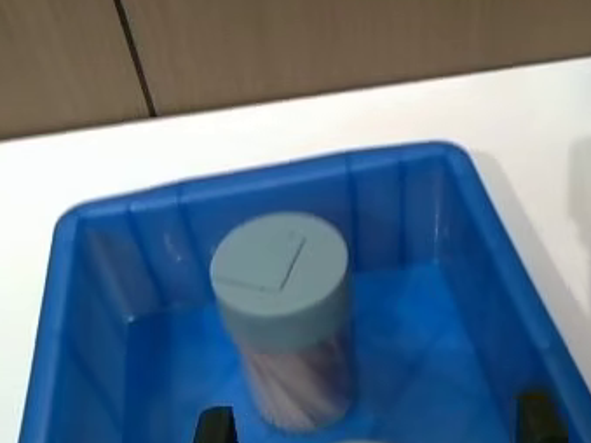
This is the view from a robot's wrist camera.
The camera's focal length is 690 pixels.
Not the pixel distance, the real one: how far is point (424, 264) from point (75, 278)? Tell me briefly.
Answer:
The estimated distance from point (75, 278) to point (424, 264) is 6.4 in.
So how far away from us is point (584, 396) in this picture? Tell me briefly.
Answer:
In this image, the depth of point (584, 396) is roughly 8.1 in.
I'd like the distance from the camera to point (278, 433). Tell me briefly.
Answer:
The camera sees point (278, 433) at a depth of 11.1 in.
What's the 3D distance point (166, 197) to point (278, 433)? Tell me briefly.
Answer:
The straight-line distance between point (166, 197) and point (278, 433) is 4.2 in.
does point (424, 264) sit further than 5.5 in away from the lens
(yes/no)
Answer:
yes
